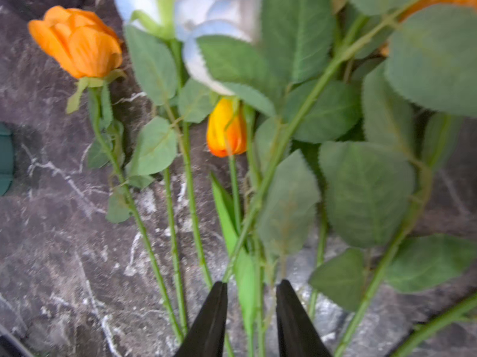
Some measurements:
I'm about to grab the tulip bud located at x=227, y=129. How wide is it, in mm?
29 millimetres or so.
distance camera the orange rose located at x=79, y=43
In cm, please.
Approximately 19.3 centimetres.
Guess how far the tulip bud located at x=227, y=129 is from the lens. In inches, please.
I'd say 5.7 inches.
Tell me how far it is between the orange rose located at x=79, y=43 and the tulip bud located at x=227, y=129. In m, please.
Looks like 0.180 metres.
